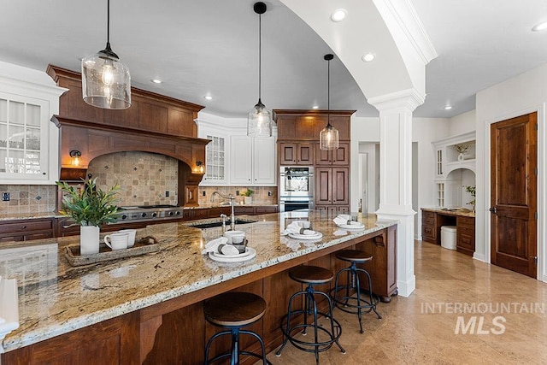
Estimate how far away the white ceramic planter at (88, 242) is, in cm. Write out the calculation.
Opposite edges: (89, 225), (89, 254)
Real size ≈ 15.2 cm
Size in pixels = 254 − 225 = 29 px
Focal length ≈ 270 px
Distance = focal length × real size / size in pixels = 270 × 15.2 / 29 = 141.5 cm
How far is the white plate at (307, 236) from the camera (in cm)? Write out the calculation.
Opposite edges: (289, 237), (322, 235)
Real size ≈ 24.3 cm
Size in pixels = √((322 − 289)² + (237 − 235)²) = 33 px
Distance = focal length × real size / size in pixels = 270 × 24.3 / 33 = 198.8 cm
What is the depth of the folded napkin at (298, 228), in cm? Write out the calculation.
Opposite edges: (283, 231), (313, 231)
Real size ≈ 22.8 cm
Size in pixels = 313 − 283 = 30 px
Distance = focal length × real size / size in pixels = 270 × 22.8 / 30 = 205.2 cm
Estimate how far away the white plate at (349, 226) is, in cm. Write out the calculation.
Opposite edges: (336, 226), (364, 226)
Real size ≈ 25.4 cm
Size in pixels = 364 − 336 = 28 px
Distance = focal length × real size / size in pixels = 270 × 25.4 / 28 = 244.9 cm
